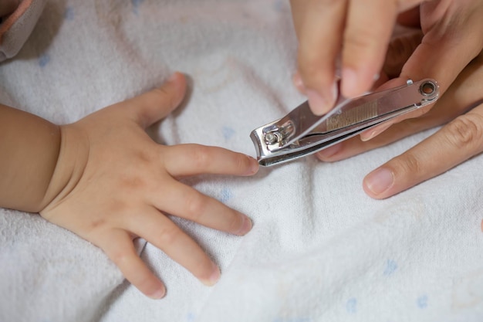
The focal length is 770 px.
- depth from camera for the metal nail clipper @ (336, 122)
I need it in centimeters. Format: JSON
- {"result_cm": 23.9}
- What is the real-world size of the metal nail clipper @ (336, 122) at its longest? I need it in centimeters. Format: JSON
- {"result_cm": 6.0}
